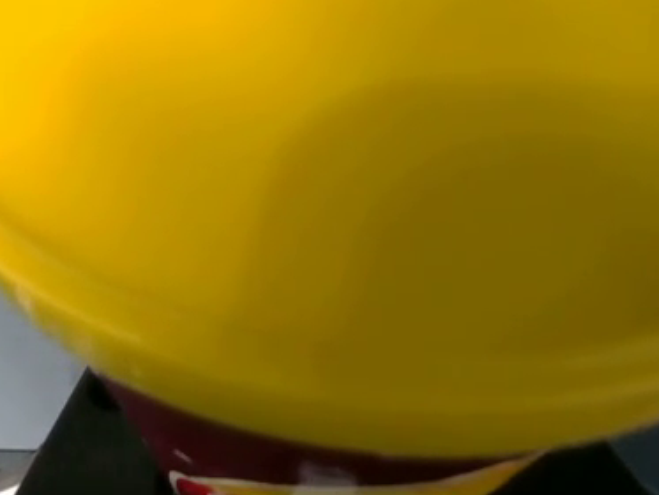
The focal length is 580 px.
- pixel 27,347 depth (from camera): 125.8 centimeters
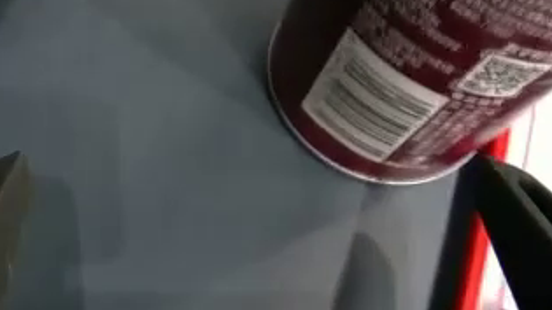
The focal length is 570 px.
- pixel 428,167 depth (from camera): 15.3 centimeters
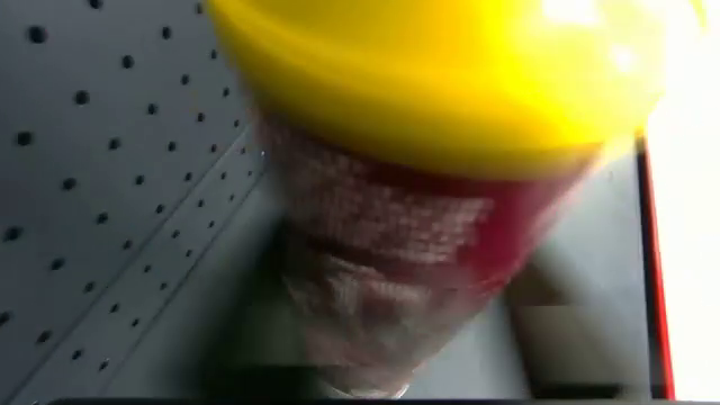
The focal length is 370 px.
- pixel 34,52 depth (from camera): 12.7 centimeters
